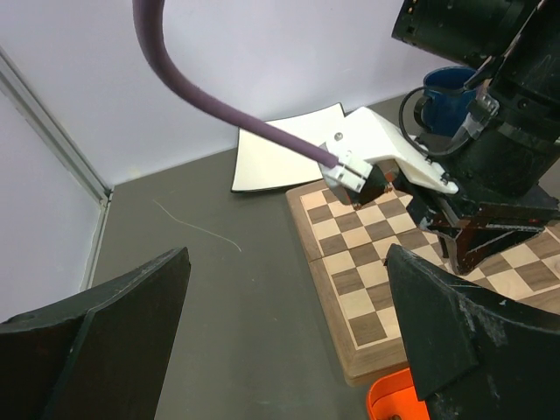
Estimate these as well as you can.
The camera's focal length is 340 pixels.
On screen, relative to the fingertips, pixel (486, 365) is lower.
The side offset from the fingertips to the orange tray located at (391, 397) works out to 9.9cm right.
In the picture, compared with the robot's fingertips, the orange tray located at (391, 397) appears lower.
